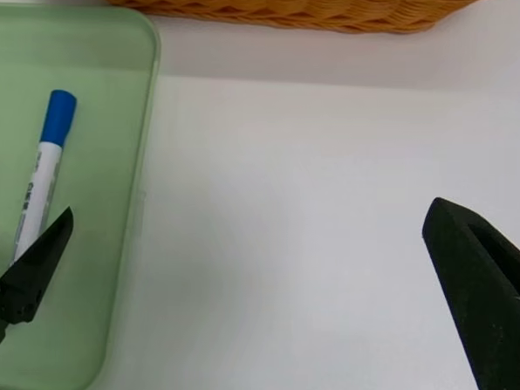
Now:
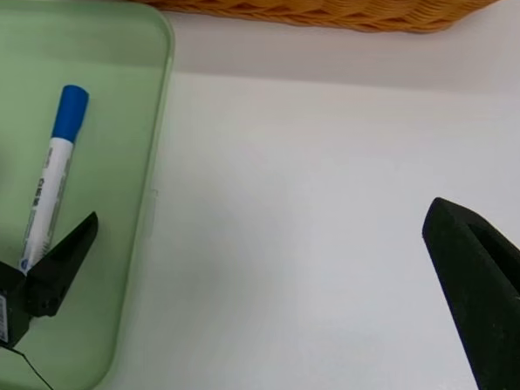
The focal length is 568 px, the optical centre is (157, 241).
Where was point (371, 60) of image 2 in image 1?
[354, 61]
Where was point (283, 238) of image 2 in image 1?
[271, 238]
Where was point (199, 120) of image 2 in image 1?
[186, 123]
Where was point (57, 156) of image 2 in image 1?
[46, 160]
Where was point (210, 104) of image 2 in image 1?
[197, 106]
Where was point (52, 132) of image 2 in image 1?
[41, 137]
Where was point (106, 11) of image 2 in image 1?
[92, 17]
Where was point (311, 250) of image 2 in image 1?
[299, 250]
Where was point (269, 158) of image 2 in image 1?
[255, 159]
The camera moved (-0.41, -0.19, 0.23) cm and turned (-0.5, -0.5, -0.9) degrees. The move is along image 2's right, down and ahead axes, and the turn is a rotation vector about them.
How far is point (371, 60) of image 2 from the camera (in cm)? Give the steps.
Match in image 1: (354, 61)
Lens distortion: small
Without the rotation = (354, 61) rotated by (0.5, 0.5, 0.9) degrees = (363, 58)
Disparity in x = 363 - 371 = -8 px, too small to triangulate
Depth by eye: about 36.7 cm
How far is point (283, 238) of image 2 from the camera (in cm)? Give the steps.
Match in image 1: (271, 238)
Lens distortion: small
Without the rotation = (271, 238) rotated by (0.5, 0.5, 0.9) degrees = (276, 235)
Disparity in x = 276 - 283 = -7 px, too small to triangulate
Depth by eye: about 34.4 cm
